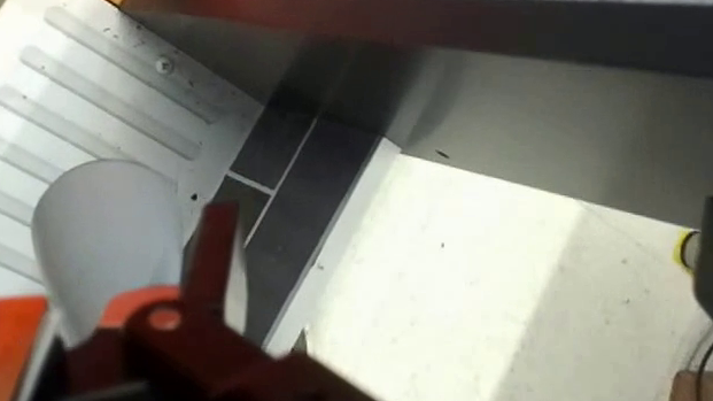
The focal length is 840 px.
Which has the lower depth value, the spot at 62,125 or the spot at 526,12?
The spot at 526,12
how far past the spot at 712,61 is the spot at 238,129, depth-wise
25.2 centimetres
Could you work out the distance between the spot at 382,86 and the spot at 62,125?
17.4 centimetres
